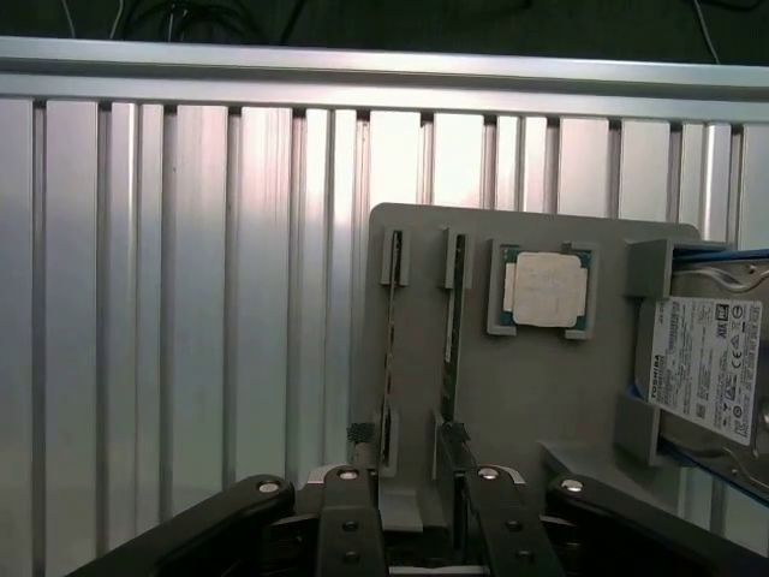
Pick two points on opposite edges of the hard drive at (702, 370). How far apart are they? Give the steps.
True size ≈ 10.7 cm
Edge pixels: (702, 254), (702, 467)
Size in pixels = 467 - 254 = 213 px
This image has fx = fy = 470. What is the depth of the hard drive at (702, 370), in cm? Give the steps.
Depth = focal length × true size / size in pixels = 470 × 10.7 / 213 = 23.6 cm
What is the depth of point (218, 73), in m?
0.29
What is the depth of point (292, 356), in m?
0.30
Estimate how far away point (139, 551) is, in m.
0.08
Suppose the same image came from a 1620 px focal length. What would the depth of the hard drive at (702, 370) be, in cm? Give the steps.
Depth = focal length × true size / size in pixels = 1620 × 10.7 / 213 = 81.4 cm
